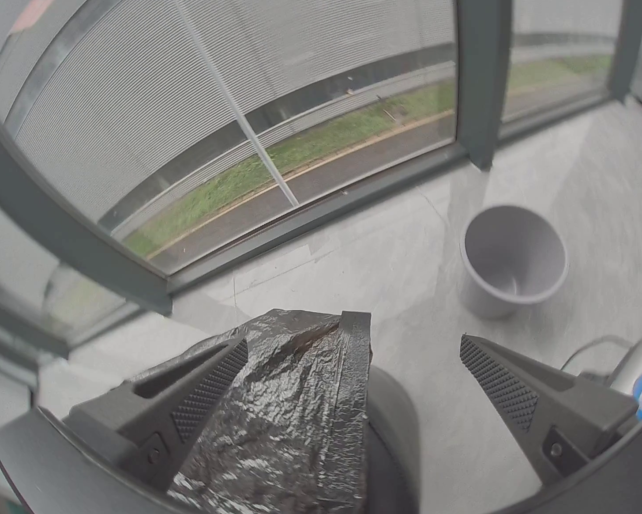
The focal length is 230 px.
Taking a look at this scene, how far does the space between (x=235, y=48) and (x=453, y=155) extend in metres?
0.803

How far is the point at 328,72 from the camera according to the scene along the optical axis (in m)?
0.487

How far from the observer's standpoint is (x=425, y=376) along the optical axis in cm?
50.6

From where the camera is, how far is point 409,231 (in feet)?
2.300

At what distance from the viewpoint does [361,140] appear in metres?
0.693

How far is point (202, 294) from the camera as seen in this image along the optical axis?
34.11 inches

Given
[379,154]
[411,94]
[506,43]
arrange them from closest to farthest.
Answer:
[506,43] < [411,94] < [379,154]

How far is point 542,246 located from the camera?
0.345 metres

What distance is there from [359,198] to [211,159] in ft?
1.671

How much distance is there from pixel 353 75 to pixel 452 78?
37.3 cm

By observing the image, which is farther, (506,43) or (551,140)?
(551,140)

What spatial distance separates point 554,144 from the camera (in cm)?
61.0

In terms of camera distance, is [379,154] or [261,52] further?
[379,154]

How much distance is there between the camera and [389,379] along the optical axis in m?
0.534

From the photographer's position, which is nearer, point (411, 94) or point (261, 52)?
point (261, 52)

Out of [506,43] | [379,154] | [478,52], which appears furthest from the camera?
[379,154]

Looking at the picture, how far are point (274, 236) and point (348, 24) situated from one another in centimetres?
69.3

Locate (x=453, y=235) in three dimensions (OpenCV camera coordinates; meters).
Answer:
(0.411, -0.059, 0.639)

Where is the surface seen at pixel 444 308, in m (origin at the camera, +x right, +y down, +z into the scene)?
(0.328, 0.146, 0.563)

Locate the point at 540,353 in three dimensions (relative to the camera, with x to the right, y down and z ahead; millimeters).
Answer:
(541, 270, 406)

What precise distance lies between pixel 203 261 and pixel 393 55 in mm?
977

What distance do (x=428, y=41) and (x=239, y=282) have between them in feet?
3.310

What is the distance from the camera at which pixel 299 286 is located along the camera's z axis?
74.6cm
